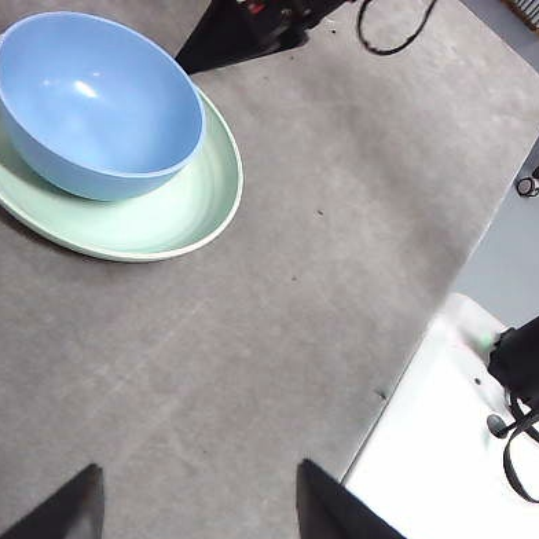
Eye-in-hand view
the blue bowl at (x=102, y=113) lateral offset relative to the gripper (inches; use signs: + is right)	-2.9
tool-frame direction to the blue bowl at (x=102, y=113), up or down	up
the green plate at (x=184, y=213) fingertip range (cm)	34.6
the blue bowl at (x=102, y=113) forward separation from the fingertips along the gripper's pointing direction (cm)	37.9
